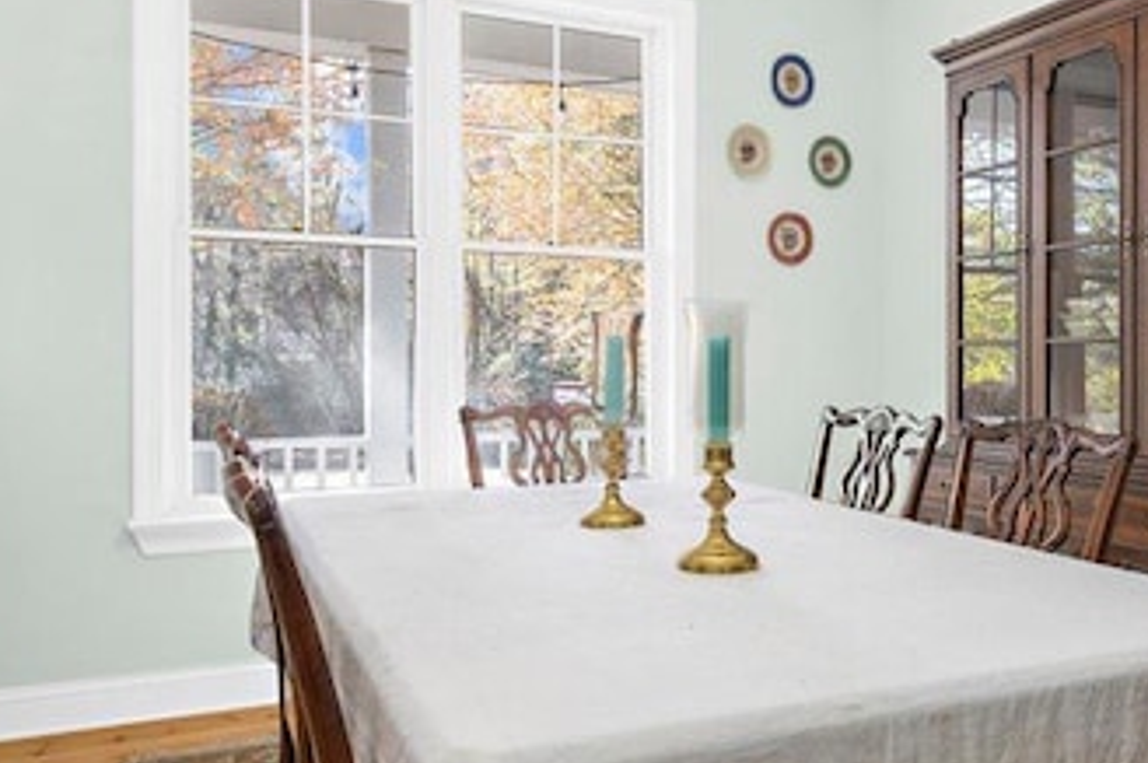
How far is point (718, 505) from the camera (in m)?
1.733
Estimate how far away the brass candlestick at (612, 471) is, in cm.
220.5
